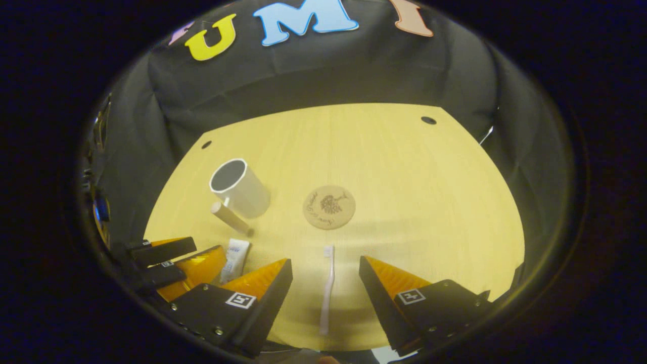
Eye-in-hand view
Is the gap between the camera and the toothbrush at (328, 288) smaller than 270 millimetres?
yes
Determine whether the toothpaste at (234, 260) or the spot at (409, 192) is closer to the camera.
the toothpaste at (234, 260)
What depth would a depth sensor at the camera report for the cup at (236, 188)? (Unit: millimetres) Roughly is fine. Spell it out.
one hundred eighty-six millimetres
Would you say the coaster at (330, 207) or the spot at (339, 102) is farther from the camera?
the spot at (339, 102)
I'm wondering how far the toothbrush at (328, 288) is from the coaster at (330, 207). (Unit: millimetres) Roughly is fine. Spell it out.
one hundred thirty-four millimetres
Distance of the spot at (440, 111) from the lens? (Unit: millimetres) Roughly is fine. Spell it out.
four hundred forty millimetres
